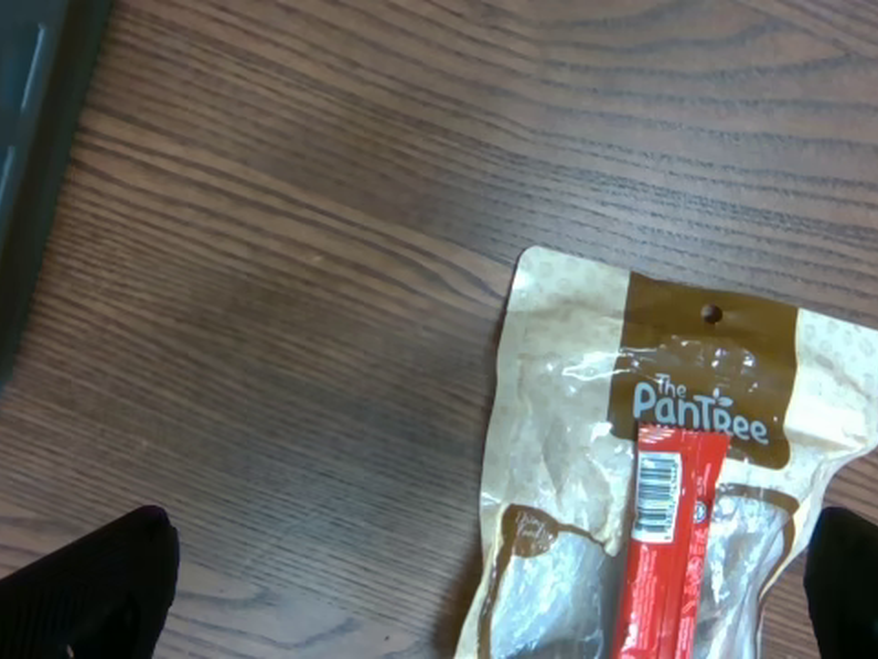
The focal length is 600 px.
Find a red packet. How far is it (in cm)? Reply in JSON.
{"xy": [677, 454], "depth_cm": 21.3}
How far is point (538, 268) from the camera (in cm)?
23.1
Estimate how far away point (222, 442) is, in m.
0.240
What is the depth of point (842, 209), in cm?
23.3
